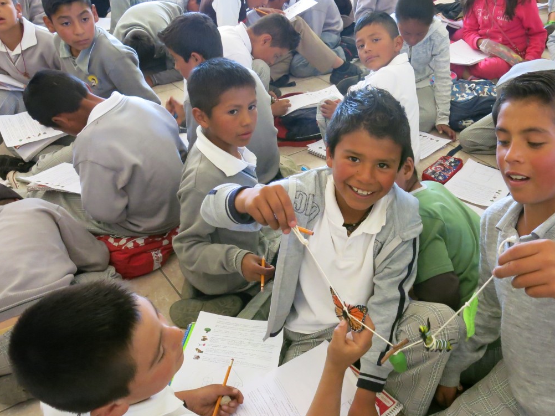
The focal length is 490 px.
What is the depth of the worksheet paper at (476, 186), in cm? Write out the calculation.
Endpoints: (466, 160), (504, 196)
Actual size ≈ 24.5 cm
Size in the image = √((504 - 466)² + (196 - 160)²) = 52 px
Distance from the camera = focal length · actual size / size in the image = 490 · 24.5 / 52 = 230.9 cm
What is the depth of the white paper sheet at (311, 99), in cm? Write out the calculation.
Endpoints: (288, 109), (342, 95)
Actual size ≈ 32.4 cm
Size in the image = √((342 - 288)² + (109 - 95)²) = 56 px
Distance from the camera = focal length · actual size / size in the image = 490 · 32.4 / 56 = 283.5 cm
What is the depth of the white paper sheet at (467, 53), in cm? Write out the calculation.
Endpoints: (449, 56), (488, 57)
Actual size ≈ 25.9 cm
Size in the image = √((488 - 449)² + (57 - 56)²) = 39 px
Distance from the camera = focal length · actual size / size in the image = 490 · 25.9 / 39 = 325.4 cm
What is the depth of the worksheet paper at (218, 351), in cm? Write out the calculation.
Endpoints: (183, 350), (280, 350)
Actual size ≈ 27.6 cm
Size in the image = 280 - 183 = 97 px
Distance from the camera = focal length · actual size / size in the image = 490 · 27.6 / 97 = 139.4 cm
